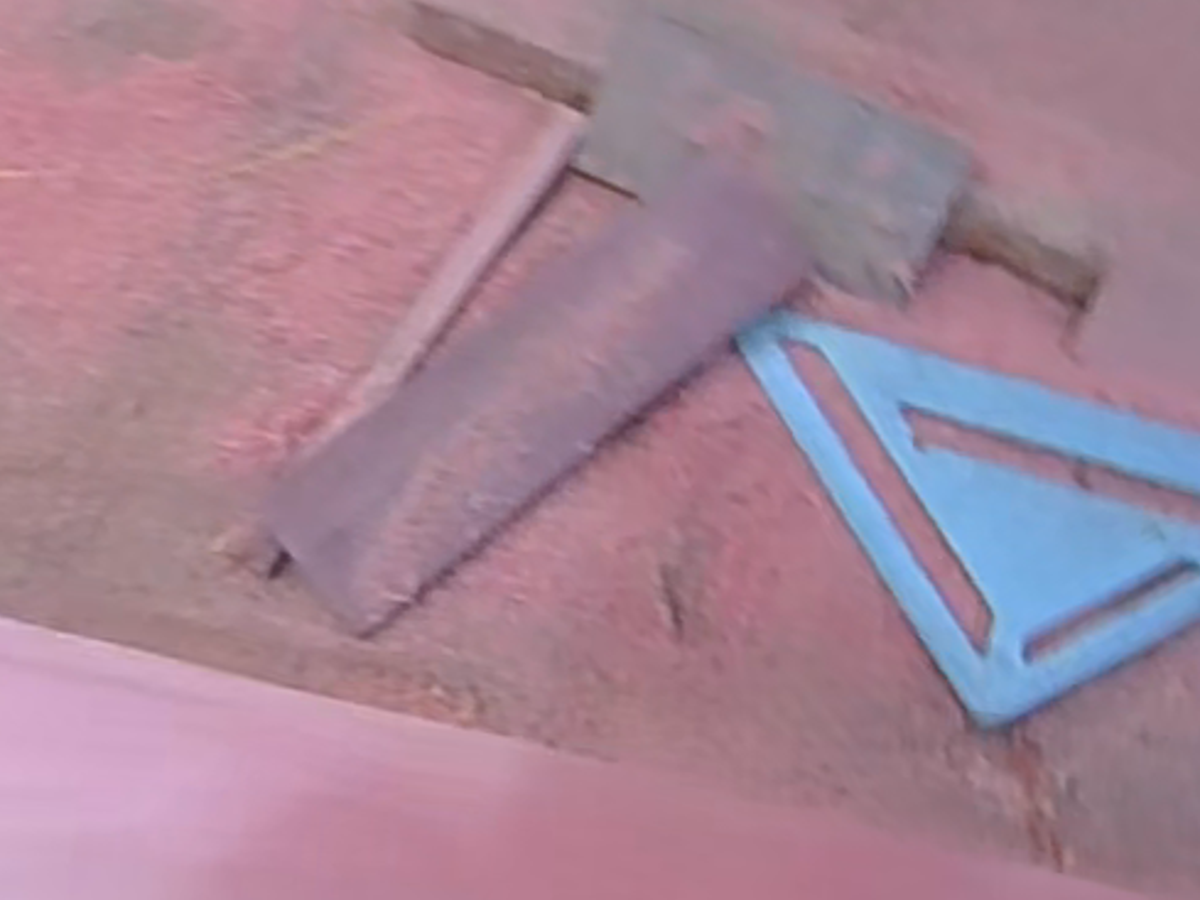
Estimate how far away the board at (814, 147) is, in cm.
86.8
